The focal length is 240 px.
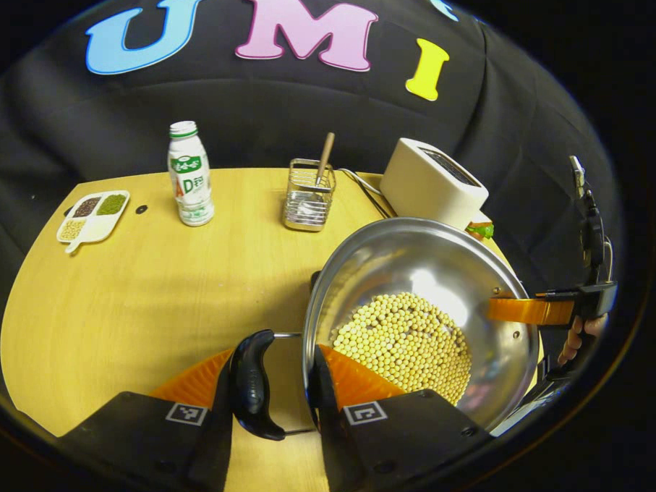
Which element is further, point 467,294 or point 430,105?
point 430,105

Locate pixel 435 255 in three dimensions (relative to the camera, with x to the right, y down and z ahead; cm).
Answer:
(12.9, 1.2, 25.3)

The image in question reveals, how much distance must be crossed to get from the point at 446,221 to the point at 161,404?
1.482 feet

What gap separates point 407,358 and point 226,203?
16.45 inches

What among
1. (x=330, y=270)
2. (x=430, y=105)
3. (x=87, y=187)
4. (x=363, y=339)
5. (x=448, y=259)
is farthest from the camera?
(x=430, y=105)

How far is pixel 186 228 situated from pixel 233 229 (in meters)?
0.085

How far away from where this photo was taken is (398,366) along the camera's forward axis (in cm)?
19.8

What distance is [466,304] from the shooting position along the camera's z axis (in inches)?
10.03

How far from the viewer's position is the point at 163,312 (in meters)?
0.235

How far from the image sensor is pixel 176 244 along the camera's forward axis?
317 mm

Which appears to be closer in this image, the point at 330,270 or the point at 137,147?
the point at 330,270

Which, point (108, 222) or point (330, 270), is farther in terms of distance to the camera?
point (108, 222)

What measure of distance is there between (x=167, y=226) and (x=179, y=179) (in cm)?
11.8

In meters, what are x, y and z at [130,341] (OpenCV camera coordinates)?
(-0.239, 0.144, 0.188)

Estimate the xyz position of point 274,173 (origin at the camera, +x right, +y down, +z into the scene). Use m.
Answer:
(-0.124, -0.202, 0.527)

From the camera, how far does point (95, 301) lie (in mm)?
197

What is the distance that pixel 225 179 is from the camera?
0.471 metres

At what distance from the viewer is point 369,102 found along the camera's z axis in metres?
0.555

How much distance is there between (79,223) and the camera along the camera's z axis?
249 millimetres

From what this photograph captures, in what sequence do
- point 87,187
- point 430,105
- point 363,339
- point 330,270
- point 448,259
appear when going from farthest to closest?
1. point 430,105
2. point 87,187
3. point 448,259
4. point 363,339
5. point 330,270

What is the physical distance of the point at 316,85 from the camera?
0.480 metres

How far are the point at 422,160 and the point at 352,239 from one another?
0.318 m

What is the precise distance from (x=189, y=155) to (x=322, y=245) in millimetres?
262
